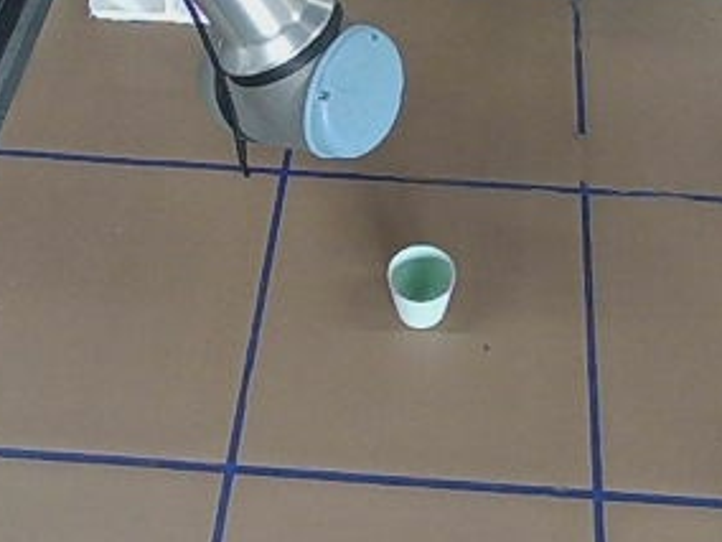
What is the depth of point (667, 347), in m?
1.11
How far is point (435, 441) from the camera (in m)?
1.04
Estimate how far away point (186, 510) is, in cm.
99.8
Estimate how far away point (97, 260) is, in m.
1.17
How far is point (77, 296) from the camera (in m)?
1.15
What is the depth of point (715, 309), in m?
1.13
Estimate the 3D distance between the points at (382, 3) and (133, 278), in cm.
57.5
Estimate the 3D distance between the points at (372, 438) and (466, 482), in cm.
11.4
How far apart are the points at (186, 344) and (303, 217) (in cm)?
22.2
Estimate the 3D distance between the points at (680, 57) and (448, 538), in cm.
78.0
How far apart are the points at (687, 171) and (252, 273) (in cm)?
59.0
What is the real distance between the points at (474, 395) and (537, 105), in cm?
44.7
